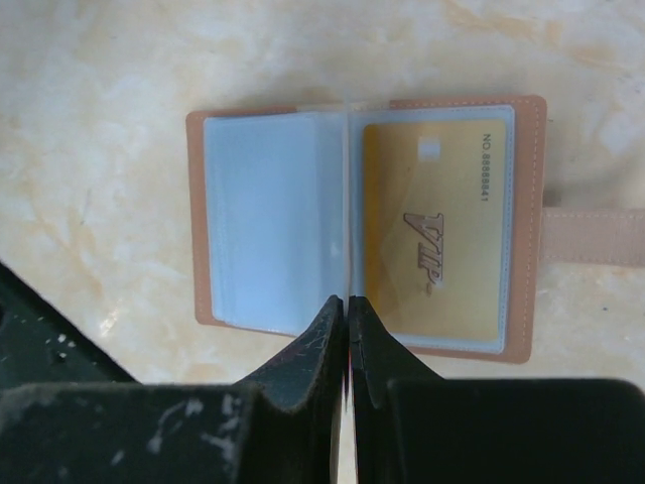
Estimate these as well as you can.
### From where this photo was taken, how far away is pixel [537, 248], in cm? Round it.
~16 centimeters

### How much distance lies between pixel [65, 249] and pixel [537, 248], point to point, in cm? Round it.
~24 centimeters

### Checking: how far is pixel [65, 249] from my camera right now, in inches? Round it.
~10 inches

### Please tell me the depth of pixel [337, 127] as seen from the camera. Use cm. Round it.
~18 centimeters

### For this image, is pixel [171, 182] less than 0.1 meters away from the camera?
no

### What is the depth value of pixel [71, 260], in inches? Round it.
~10 inches

